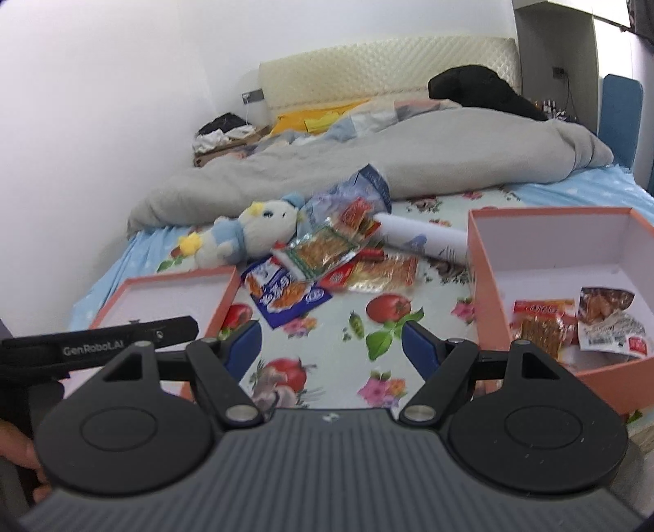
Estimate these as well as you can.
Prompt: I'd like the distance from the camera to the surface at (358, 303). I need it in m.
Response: About 0.472 m

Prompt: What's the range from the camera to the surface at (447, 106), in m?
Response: About 0.963 m

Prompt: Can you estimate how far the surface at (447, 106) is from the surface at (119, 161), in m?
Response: About 1.537 m

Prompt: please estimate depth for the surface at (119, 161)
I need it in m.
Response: About 1.211 m

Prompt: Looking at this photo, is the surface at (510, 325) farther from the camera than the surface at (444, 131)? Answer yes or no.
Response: No

